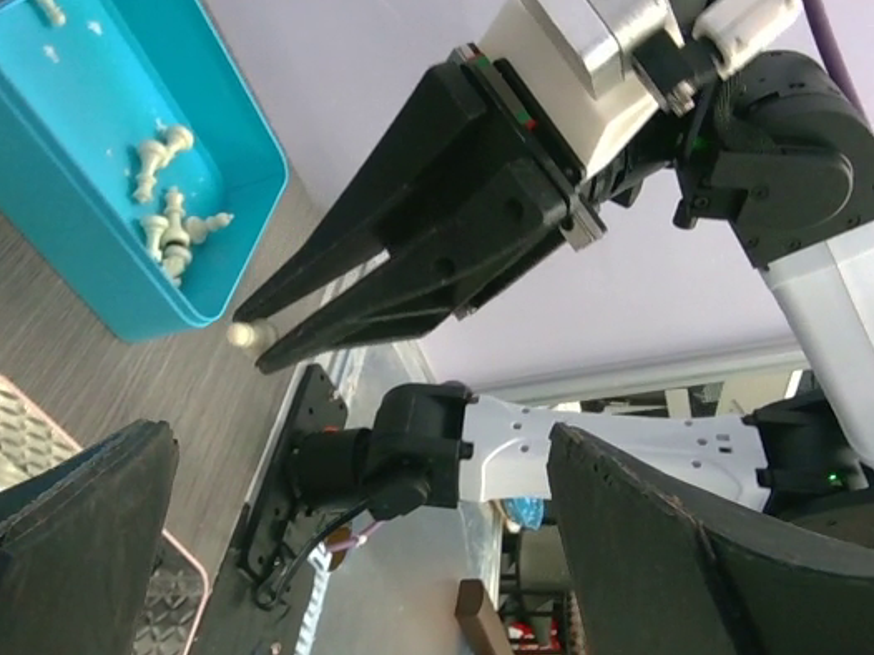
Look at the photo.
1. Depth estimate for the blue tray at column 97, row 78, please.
15.9in.
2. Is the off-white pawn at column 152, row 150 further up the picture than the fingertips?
Yes.
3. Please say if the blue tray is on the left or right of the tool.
Left.
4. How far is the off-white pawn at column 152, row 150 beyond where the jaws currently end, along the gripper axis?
11.3in.
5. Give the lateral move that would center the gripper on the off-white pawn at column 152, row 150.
5.4in left.
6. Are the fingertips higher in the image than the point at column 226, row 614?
Yes.
